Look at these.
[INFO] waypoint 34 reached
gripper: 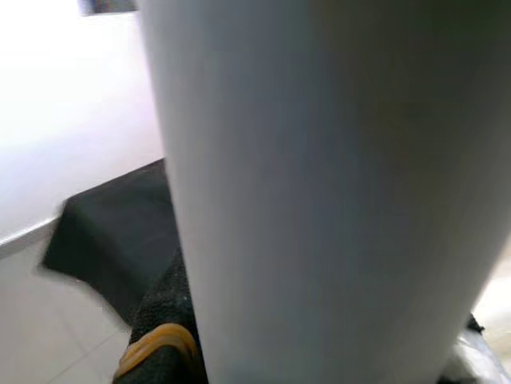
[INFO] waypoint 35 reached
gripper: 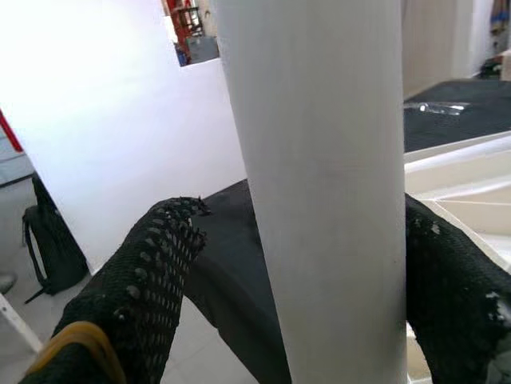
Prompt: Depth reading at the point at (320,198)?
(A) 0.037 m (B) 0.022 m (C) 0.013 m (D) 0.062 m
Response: (D) 0.062 m

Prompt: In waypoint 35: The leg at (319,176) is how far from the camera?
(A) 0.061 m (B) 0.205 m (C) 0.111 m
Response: (A) 0.061 m

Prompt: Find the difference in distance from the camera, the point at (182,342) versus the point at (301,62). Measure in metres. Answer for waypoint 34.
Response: 0.028 m

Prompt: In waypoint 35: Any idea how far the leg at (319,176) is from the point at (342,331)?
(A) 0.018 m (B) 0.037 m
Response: (B) 0.037 m

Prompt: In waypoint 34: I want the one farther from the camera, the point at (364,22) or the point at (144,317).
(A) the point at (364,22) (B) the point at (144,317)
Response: (B) the point at (144,317)

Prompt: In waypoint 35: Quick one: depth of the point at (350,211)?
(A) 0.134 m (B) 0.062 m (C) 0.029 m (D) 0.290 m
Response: (B) 0.062 m

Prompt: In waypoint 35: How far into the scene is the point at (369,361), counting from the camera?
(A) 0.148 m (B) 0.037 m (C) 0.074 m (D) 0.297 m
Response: (C) 0.074 m

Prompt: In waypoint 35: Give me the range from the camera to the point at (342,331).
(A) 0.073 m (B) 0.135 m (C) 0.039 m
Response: (A) 0.073 m

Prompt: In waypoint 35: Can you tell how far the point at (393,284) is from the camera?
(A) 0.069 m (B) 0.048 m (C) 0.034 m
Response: (A) 0.069 m

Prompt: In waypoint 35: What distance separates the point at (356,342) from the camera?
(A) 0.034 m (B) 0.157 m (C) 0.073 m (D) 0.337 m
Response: (C) 0.073 m

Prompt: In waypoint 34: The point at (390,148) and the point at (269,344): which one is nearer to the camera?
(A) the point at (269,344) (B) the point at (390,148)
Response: (B) the point at (390,148)

